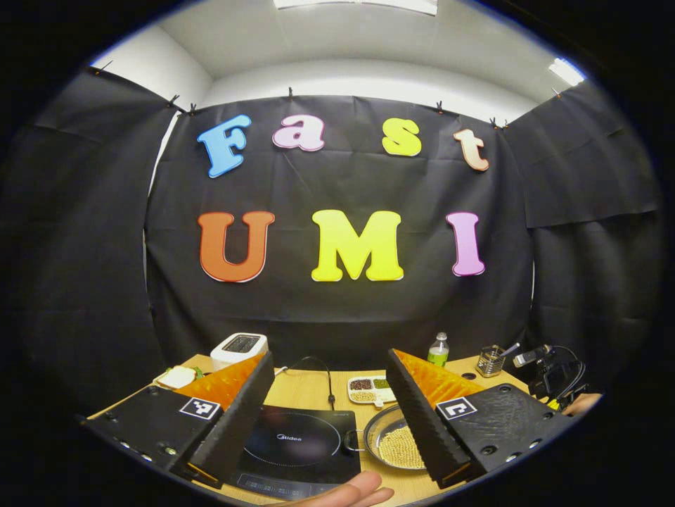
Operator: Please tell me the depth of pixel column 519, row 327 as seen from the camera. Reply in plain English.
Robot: Estimated at 69.2 cm.
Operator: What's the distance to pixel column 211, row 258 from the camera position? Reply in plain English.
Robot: About 74.4 cm from the camera.
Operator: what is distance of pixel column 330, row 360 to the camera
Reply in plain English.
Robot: About 74.2 cm.
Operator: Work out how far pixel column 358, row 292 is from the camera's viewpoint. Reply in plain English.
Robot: Roughly 78.0 cm.
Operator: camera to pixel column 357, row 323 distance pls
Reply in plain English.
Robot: 76.8 cm.
